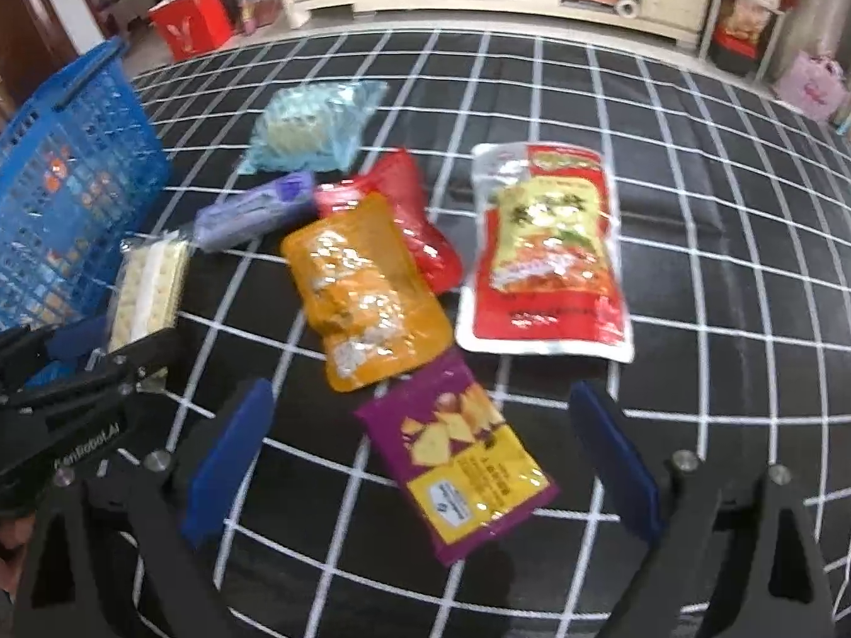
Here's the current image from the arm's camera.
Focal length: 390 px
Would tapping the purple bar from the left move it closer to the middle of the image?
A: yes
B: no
A
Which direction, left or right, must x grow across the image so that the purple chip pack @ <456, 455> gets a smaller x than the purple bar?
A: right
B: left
B
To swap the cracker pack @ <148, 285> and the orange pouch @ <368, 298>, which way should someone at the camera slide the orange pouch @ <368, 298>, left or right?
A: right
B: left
B
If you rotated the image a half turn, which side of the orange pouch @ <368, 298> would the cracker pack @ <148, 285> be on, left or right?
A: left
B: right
B
